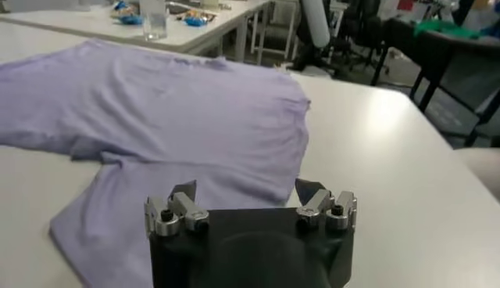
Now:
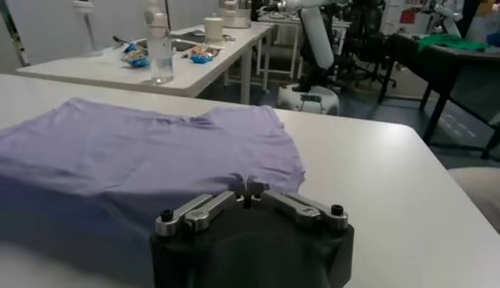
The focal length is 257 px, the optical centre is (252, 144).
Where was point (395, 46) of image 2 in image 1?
[392, 30]
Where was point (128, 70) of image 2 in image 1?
[118, 26]
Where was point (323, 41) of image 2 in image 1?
[321, 18]
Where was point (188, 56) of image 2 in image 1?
[182, 18]
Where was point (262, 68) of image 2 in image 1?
[256, 46]
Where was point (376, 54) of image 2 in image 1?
[373, 37]
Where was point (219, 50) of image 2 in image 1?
[214, 16]
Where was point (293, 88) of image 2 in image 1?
[287, 67]
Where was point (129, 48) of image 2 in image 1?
[119, 5]
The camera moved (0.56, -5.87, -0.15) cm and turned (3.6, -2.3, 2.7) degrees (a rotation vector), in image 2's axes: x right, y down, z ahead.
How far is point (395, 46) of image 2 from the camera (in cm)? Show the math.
In image 1: (392, 30)
Lens distortion: small
Corrected for the turn = (392, 30) rotated by (-3.6, 2.3, -2.7) degrees = (397, 40)
Shift in y = 40 - 46 = -6 px, too small to triangulate
Estimated depth: about 269.3 cm
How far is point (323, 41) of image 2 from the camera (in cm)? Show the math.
In image 1: (321, 18)
Lens distortion: small
Corrected for the turn = (321, 18) rotated by (-3.6, 2.3, -2.7) degrees = (324, 33)
Shift in y = 33 - 41 = -8 px, too small to triangulate
Estimated depth: about 201.8 cm
